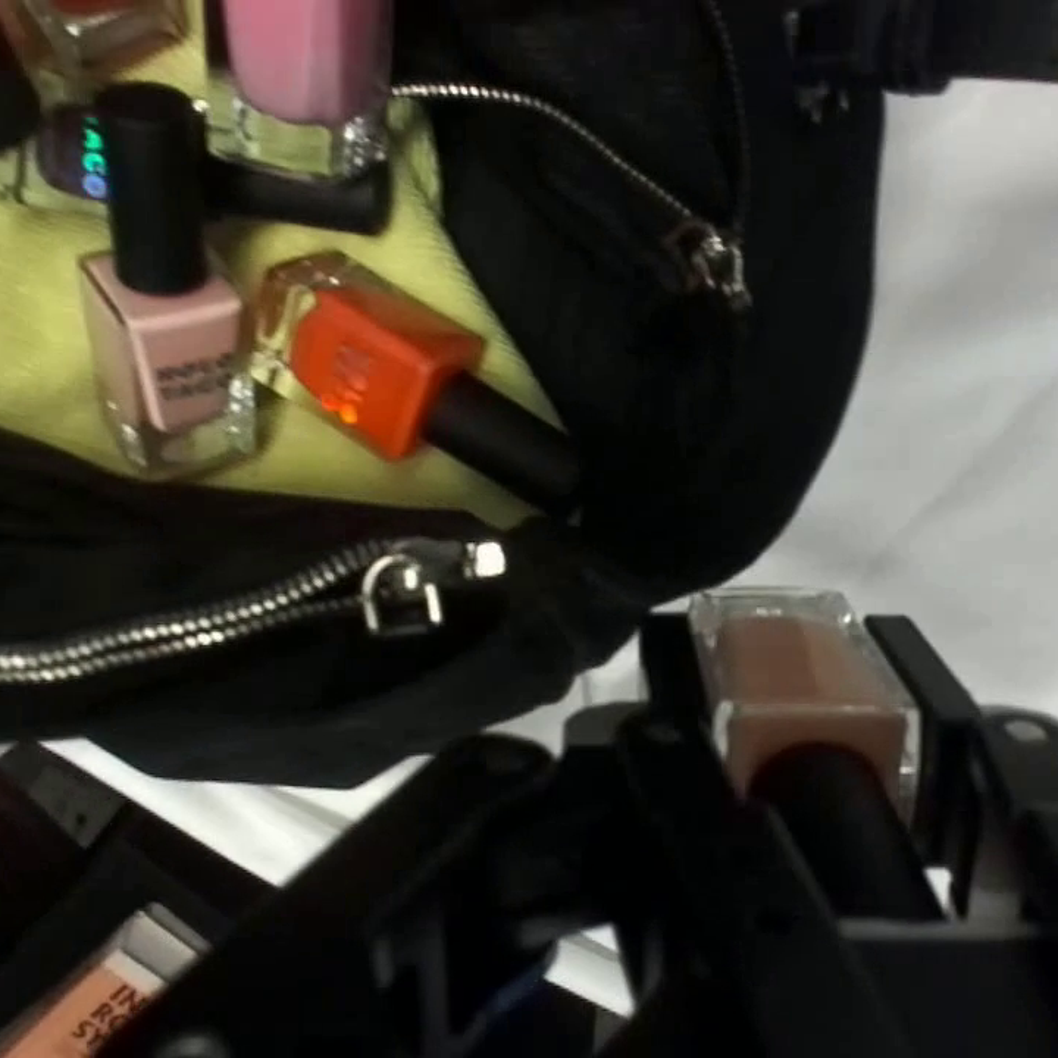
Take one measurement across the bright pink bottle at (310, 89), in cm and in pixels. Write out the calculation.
Physical size ≈ 3.4 cm
Opposite edges: (210, 89), (388, 89)
Apparent size = 388 − 210 = 178 px
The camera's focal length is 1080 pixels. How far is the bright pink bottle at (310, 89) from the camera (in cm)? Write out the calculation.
Distance from the camera = focal length × physical size / apparent size = 1080 × 3.4 / 178 = 20.6 cm
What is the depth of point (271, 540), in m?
0.192
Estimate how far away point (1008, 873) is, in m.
0.110
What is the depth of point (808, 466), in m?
0.199
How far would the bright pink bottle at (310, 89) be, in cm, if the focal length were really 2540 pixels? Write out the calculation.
Distance from the camera = focal length × physical size / apparent size = 2540 × 3.4 / 178 = 48.5 cm
